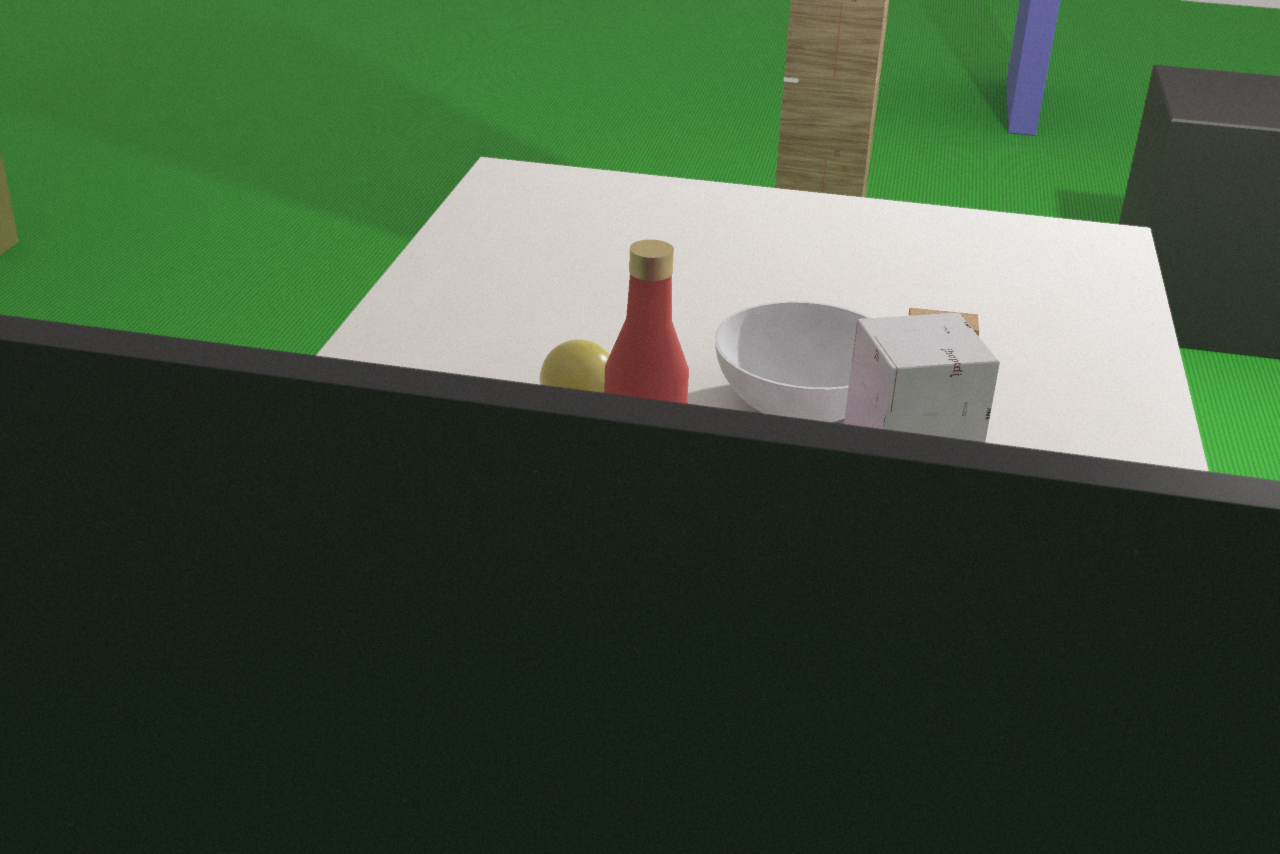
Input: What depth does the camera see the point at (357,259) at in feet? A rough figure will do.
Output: I'd estimate 10 ft.
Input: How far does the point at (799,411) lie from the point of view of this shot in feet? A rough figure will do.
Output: The point at (799,411) sits about 4 ft away.
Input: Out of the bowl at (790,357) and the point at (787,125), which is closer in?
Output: Looks like the bowl at (790,357).
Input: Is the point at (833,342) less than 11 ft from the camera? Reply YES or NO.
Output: YES
